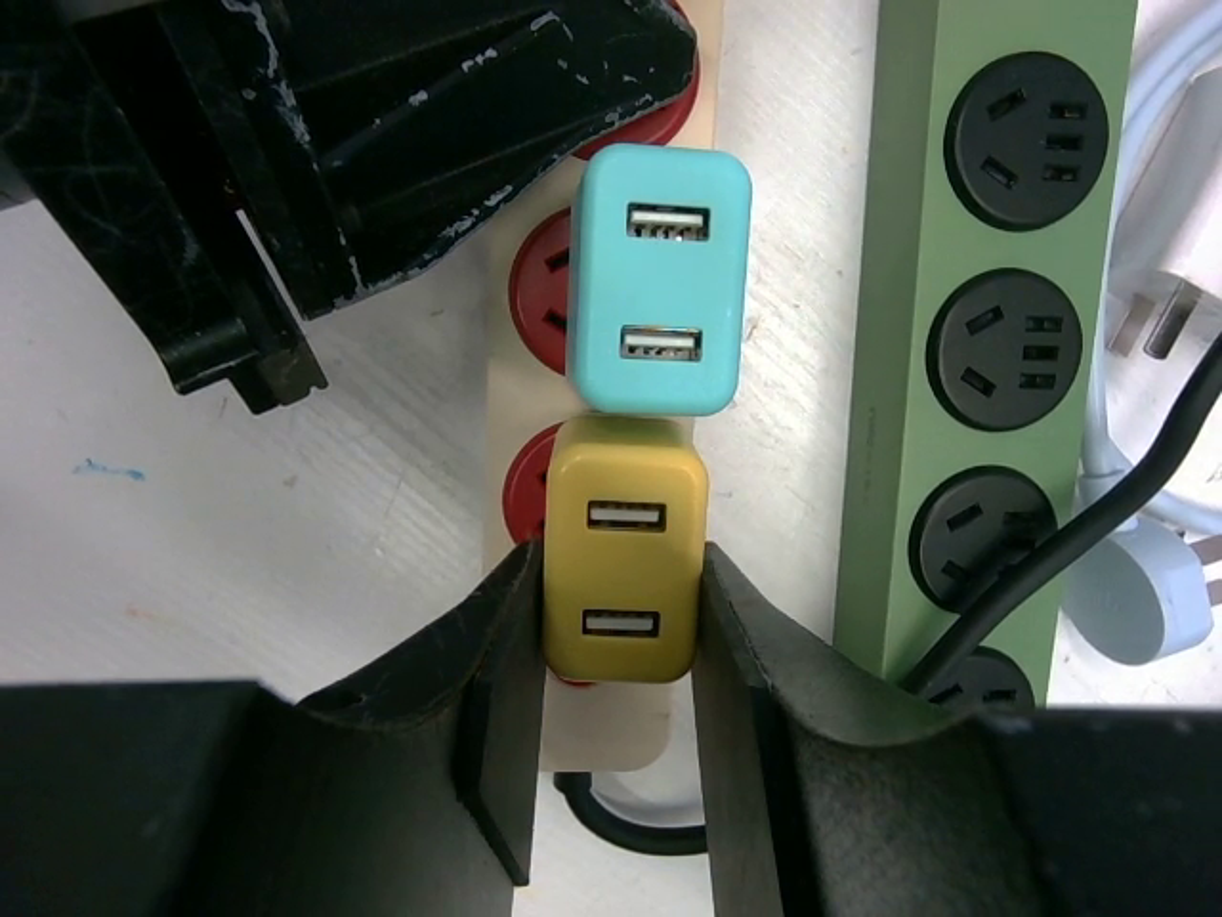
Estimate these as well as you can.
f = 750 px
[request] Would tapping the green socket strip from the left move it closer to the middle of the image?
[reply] no
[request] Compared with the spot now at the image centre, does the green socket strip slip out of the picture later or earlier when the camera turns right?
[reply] later
